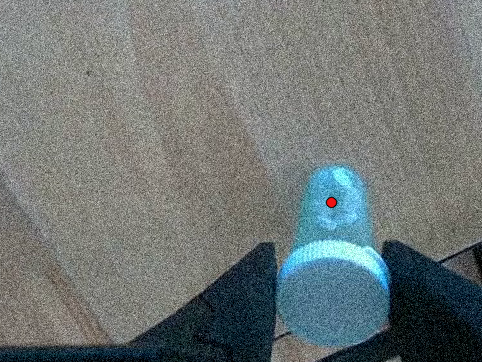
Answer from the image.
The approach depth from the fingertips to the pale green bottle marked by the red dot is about 2.1 cm.
